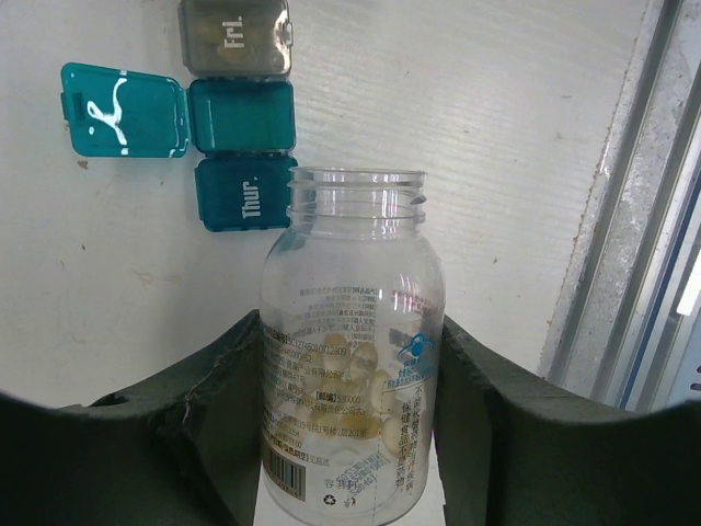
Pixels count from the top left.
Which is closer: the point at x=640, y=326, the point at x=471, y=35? The point at x=471, y=35
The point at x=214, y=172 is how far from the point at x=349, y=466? 0.116 m
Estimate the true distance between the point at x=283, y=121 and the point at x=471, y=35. 0.095 m
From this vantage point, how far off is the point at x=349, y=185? 0.097 m
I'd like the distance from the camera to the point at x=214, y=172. 0.164 m
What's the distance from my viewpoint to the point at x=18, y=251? 0.181 m
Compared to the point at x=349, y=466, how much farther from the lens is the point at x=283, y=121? 0.062 m
